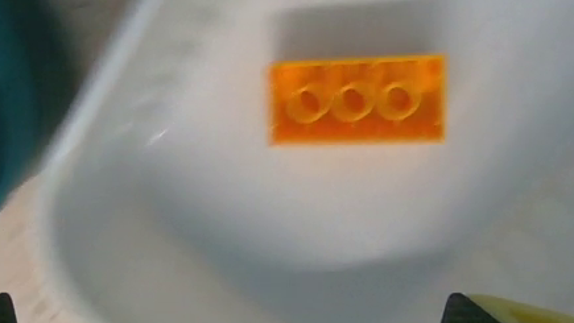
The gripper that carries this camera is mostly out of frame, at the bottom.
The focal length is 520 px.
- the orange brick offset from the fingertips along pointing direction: 0.107 m
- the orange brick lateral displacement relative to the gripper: right: 0.051 m
